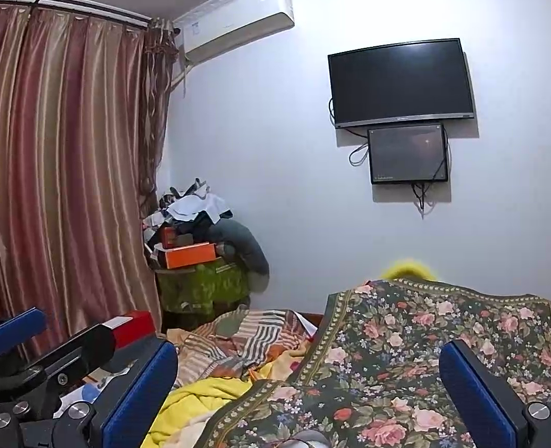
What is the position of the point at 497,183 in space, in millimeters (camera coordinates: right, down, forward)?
(1062, -225, 1260)

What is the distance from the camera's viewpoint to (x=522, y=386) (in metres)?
0.49

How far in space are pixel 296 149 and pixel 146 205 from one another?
44.66 inches

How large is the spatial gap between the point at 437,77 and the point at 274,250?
134.8 centimetres

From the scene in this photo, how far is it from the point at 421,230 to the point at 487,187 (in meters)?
0.41

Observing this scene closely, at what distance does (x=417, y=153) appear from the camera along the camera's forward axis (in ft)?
4.55

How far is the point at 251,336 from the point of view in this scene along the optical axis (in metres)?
1.21

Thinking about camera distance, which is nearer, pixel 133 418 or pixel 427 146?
pixel 133 418

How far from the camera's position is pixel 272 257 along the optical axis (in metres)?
1.96

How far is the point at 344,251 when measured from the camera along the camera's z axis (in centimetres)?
172.2

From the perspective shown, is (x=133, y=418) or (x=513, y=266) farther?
(x=513, y=266)

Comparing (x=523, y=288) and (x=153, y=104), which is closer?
(x=523, y=288)

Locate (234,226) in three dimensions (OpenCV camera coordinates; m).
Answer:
(-0.236, 0.013, 1.821)

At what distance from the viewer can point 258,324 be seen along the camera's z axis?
1243mm

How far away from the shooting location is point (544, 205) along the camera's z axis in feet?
3.73

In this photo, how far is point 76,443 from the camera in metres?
0.06

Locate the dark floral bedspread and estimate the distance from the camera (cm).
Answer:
[410,375], 55.7 cm

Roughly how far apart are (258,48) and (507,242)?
1.86 meters
